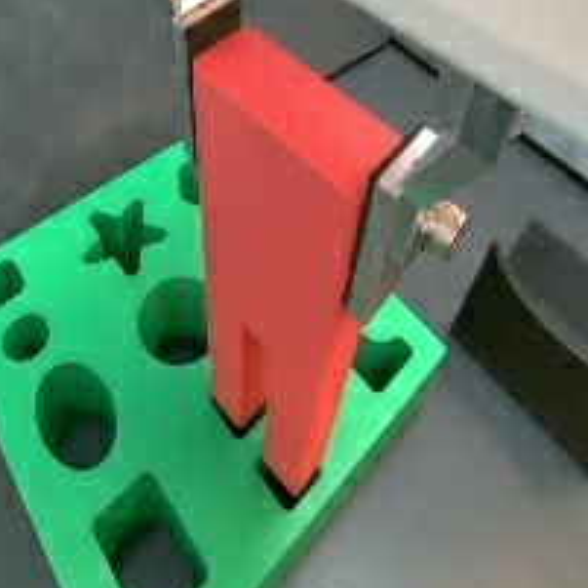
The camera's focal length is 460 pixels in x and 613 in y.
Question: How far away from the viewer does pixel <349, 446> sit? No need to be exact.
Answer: ~0.25 meters

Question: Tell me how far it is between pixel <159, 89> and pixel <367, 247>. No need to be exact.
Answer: ~0.35 meters

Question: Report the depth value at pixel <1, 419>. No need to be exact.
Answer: ~0.23 meters

